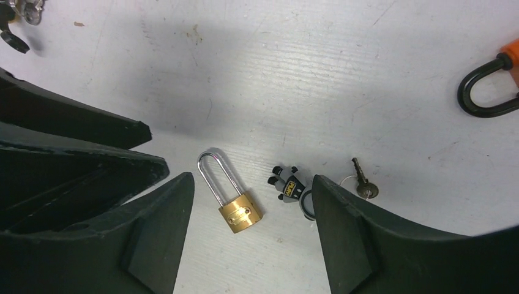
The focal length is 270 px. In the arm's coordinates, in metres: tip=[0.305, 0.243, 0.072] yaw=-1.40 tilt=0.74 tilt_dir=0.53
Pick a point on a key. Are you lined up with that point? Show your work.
Key: pixel (366, 188)
Spot straight below the gripper: (279, 154)
Offset right in the image ~ 0.067 m
Offset up in the image ~ -0.020 m
Image right, in the arm's axes = (cos(yaw), sin(yaw)) = (cos(-1.40), sin(-1.40)) = (0.170, -0.985)
Image up, in the arm's axes = (-sin(yaw), cos(yaw)) = (0.985, 0.170)
Move = offset right * image right + offset up * image up = 0.067 * (0.170, -0.985) + (-0.020) * (0.985, 0.170) = (-0.008, -0.069) m
New position = tip + move = (0.305, 0.243) + (-0.008, -0.069) = (0.297, 0.174) m
Distance to move = sqrt((-0.008)**2 + (-0.069)**2) = 0.069 m
Lined up (within 0.02 m)? 0.069 >= 0.02, so no
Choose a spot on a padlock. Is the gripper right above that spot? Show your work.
Padlock: pixel (240, 211)
Spot straight below the gripper: (279, 154)
Offset right in the image ~ -0.030 m
Offset up in the image ~ -0.048 m
Image right, in the arm's axes = (cos(yaw), sin(yaw)) = (cos(-1.40), sin(-1.40)) = (0.170, -0.985)
Image up, in the arm's axes = (-sin(yaw), cos(yaw)) = (0.985, 0.170)
Move = offset right * image right + offset up * image up = -0.030 * (0.170, -0.985) + (-0.048) * (0.985, 0.170) = (-0.052, 0.021) m
New position = tip + move = (0.305, 0.243) + (-0.052, 0.021) = (0.253, 0.264) m
Distance to move = sqrt((-0.052)**2 + 0.021**2) = 0.056 m
Lined up (within 0.02 m)? 0.056 >= 0.02, so no
